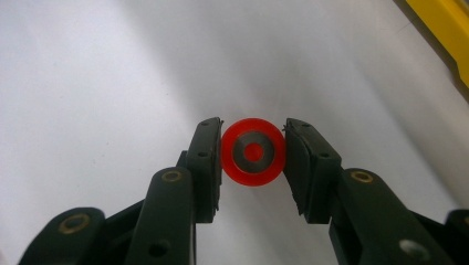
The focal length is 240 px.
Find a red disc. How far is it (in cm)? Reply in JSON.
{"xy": [254, 125], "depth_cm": 9.9}
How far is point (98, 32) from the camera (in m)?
0.155
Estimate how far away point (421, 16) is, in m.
0.143
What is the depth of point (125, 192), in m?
0.142
